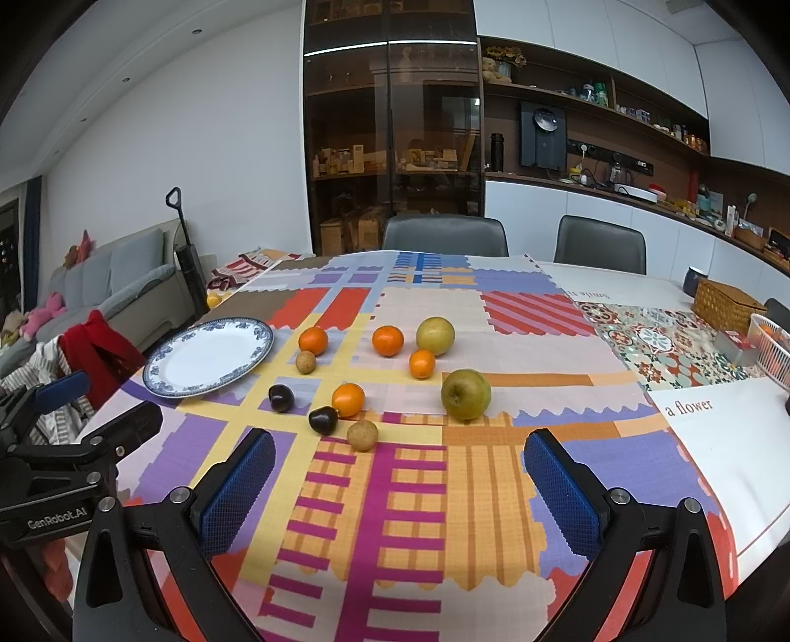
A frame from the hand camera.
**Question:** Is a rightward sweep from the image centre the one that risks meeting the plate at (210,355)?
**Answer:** no

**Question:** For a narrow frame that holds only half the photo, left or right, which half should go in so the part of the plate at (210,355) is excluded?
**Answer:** right

